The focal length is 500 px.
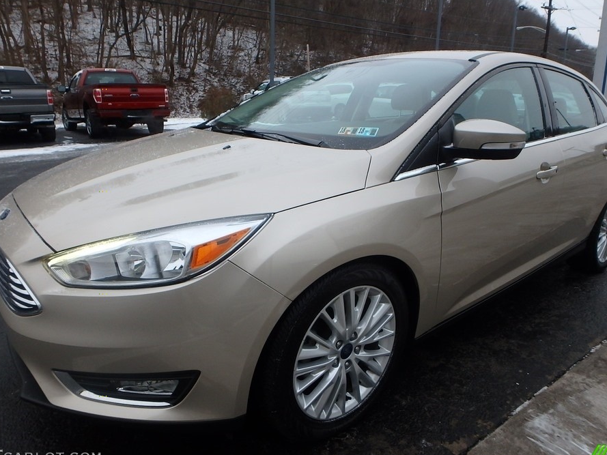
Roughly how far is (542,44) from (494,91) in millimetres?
62648

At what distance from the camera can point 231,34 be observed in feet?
112

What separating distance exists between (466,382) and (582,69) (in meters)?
81.5

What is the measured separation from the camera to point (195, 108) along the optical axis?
25.7 m

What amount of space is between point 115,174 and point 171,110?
23.2m

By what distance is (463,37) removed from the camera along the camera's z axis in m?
47.5

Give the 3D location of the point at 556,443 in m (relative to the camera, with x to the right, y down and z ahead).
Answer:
(1.04, 0.88, 2.07)

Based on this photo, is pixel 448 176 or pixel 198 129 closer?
pixel 448 176

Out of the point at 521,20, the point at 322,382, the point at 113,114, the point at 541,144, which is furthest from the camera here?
the point at 521,20

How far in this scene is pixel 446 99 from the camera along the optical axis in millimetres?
2391

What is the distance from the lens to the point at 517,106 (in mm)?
2912

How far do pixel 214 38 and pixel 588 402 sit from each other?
32.0 metres

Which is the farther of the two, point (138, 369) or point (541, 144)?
point (541, 144)

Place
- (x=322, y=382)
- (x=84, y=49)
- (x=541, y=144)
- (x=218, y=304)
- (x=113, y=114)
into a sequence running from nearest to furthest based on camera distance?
(x=218, y=304)
(x=322, y=382)
(x=541, y=144)
(x=113, y=114)
(x=84, y=49)

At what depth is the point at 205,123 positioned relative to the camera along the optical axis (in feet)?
10.8

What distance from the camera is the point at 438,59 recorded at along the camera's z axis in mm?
2855

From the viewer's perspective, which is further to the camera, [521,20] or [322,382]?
[521,20]

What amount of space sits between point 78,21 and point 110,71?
53.0 ft

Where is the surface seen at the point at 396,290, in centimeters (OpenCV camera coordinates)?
(39, 26, 209)

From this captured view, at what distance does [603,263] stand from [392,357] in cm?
264

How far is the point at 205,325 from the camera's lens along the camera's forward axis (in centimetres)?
161

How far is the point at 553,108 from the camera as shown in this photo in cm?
314

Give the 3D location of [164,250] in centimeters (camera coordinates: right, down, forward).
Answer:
(-45, 7, 164)
